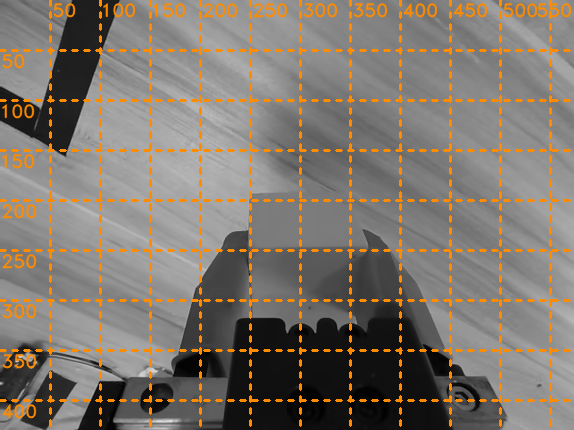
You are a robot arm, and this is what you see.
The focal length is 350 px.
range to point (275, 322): 3.2 inches
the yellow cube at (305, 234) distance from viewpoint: 4.8 inches
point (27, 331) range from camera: 11.0 inches
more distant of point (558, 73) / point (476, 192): point (476, 192)
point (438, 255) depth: 9.3 inches
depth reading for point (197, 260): 9.5 inches
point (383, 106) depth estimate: 7.5 inches
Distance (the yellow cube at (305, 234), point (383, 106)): 4.2 inches
